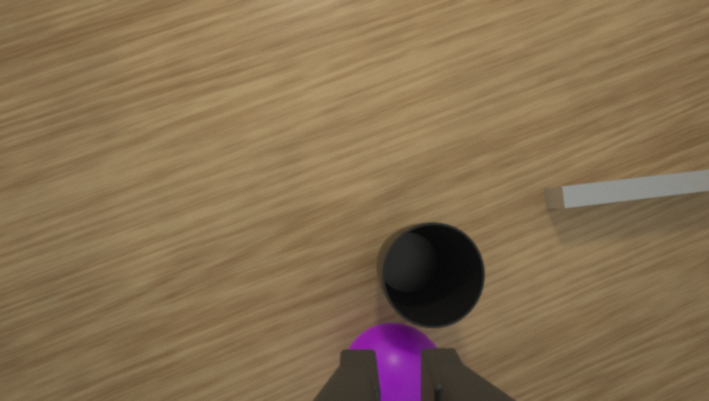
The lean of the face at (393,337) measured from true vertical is 27°.
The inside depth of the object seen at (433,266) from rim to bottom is 6.2 cm.
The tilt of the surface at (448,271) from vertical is 9°.
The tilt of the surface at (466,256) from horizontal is 86°.
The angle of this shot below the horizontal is 84°.
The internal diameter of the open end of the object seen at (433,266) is 5.6 cm.
